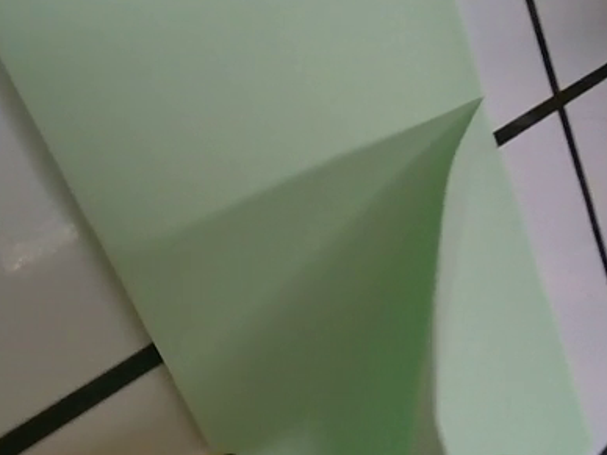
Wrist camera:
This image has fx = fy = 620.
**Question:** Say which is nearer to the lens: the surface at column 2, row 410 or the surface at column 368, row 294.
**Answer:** surface at column 2, row 410

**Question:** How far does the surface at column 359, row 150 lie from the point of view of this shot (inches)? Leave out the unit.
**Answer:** 5.0

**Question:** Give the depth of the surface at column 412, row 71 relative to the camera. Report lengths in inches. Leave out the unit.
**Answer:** 5.3

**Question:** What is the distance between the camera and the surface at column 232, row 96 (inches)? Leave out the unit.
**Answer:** 4.4

